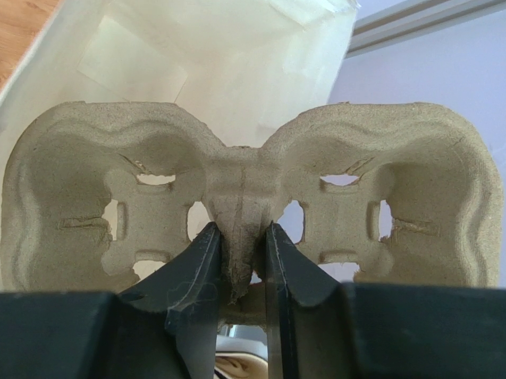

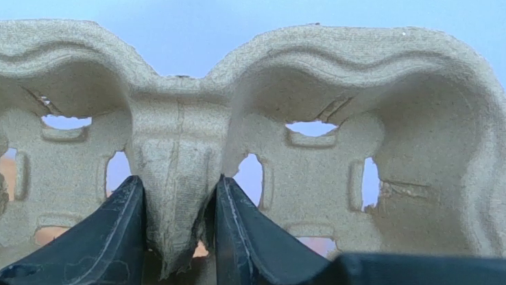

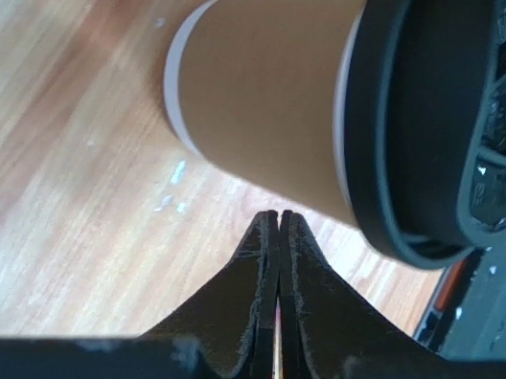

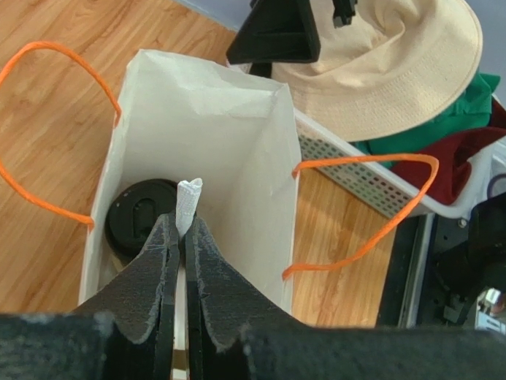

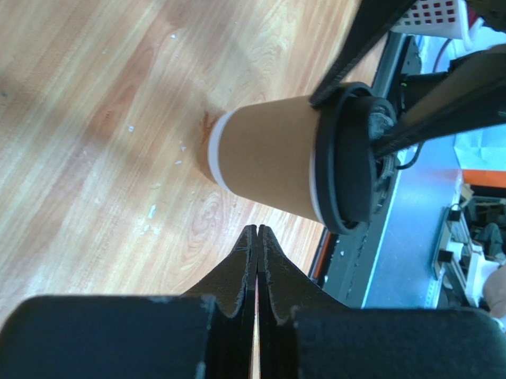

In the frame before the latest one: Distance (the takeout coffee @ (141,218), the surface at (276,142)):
154 mm
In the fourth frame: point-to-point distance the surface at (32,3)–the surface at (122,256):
459 mm
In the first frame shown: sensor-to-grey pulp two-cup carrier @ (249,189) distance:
130 mm
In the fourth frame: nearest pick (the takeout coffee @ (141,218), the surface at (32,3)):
the takeout coffee @ (141,218)
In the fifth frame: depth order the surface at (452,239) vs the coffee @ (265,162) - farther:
the surface at (452,239)
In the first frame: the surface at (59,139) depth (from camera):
143 mm
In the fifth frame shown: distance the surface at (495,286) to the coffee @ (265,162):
1053 mm
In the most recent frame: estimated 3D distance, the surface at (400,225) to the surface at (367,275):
140 mm
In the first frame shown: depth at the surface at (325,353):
41 mm
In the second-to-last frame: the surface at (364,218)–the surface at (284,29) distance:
377 mm
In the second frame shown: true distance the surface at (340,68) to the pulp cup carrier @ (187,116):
50 mm
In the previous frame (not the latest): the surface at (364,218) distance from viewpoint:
678 mm
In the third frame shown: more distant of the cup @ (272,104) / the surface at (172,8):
the surface at (172,8)
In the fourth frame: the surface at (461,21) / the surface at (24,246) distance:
552 mm
